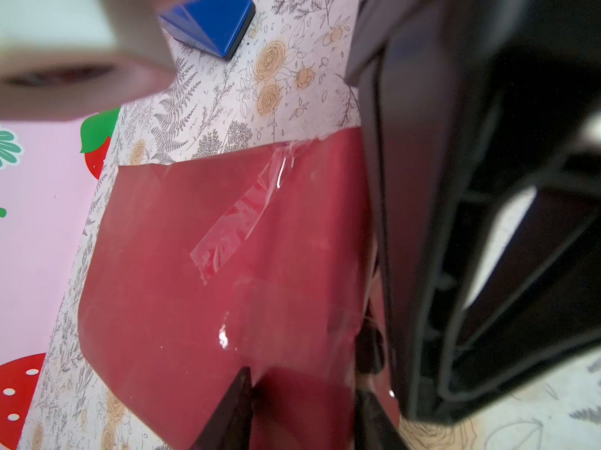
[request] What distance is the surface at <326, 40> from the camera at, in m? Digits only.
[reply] 0.218
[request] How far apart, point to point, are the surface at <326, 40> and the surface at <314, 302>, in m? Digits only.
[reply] 0.218
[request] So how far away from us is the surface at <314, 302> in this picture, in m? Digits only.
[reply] 0.079
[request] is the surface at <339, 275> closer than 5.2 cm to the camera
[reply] no
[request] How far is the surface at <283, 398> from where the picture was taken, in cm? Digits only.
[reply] 8.3
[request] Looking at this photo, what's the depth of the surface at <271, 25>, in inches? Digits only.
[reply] 10.4
